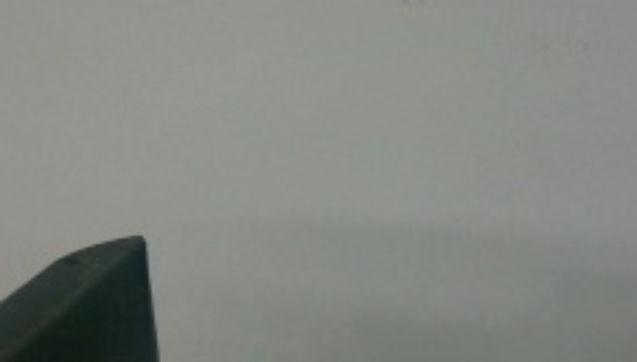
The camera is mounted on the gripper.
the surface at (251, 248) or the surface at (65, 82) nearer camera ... surface at (251, 248)
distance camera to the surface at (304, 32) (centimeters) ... 22.4
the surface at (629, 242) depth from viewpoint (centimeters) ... 14.8
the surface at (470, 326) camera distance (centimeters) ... 14.4
